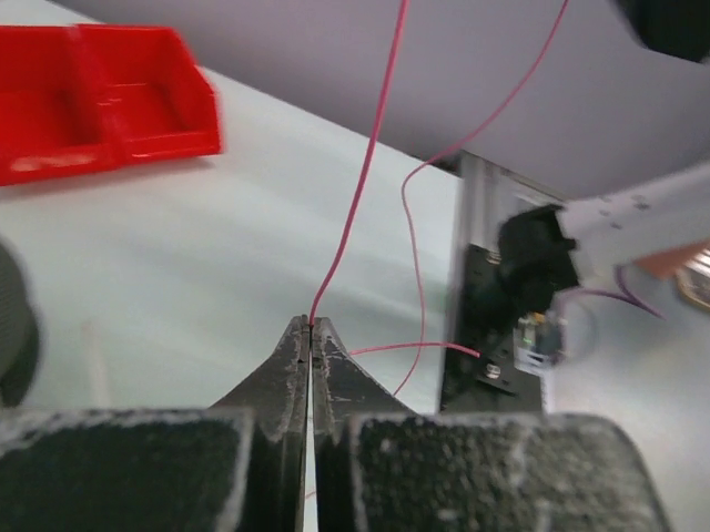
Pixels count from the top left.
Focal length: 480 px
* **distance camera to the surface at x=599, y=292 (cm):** 69.3
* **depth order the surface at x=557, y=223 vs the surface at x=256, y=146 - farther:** surface at x=256, y=146
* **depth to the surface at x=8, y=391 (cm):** 34.1
